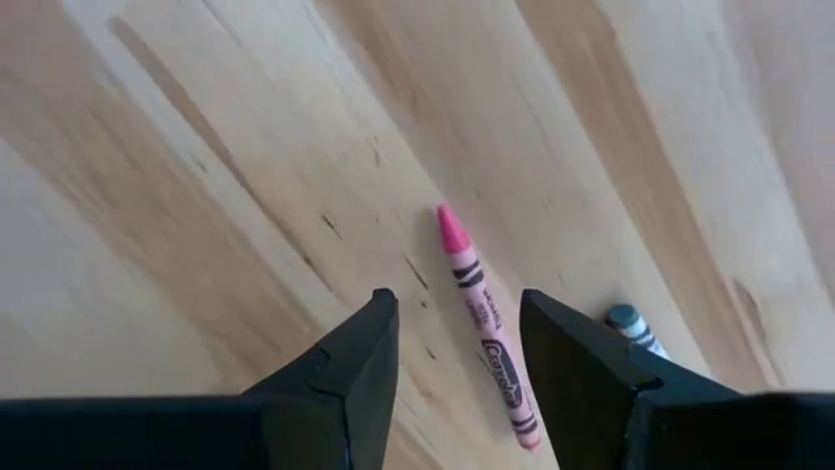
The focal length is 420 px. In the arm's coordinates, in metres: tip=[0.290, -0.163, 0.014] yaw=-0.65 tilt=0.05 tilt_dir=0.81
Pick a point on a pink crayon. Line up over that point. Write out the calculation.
Pink crayon: at (487, 330)
Going straight down, the gripper lands at: (459, 274)
Gap right in the image ≈ 0.010 m
Gap up in the image ≈ -0.021 m
Image right, in the arm's axes = (cos(yaw), sin(yaw)) = (cos(-0.65), sin(-0.65)) = (0.796, -0.605)
Image up, in the arm's axes = (-sin(yaw), cos(yaw)) = (0.605, 0.796)
Move = gap right × image right + gap up × image up = 0.010 × (0.796, -0.605) + (-0.021) × (0.605, 0.796) = (-0.005, -0.023) m
Goal = tip + move = (0.290, -0.163) + (-0.005, -0.023) = (0.285, -0.186) m
Distance to move = √((-0.005)² + (-0.023)²) = 0.024 m
Lined up before moving (within 0.02 m)? 0.024 ≥ 0.02, so no
